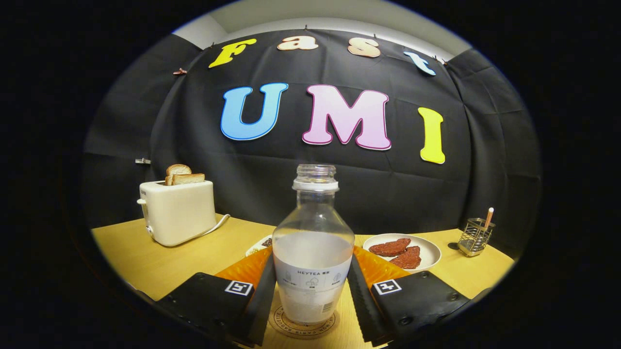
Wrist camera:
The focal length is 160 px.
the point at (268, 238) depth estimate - 33.1 centimetres
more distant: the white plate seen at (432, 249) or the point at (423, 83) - the point at (423, 83)
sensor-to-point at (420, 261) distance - 25.4 centimetres
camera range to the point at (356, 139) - 54.6 centimetres
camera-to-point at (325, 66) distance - 53.8 centimetres
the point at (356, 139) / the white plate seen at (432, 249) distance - 47.8 centimetres
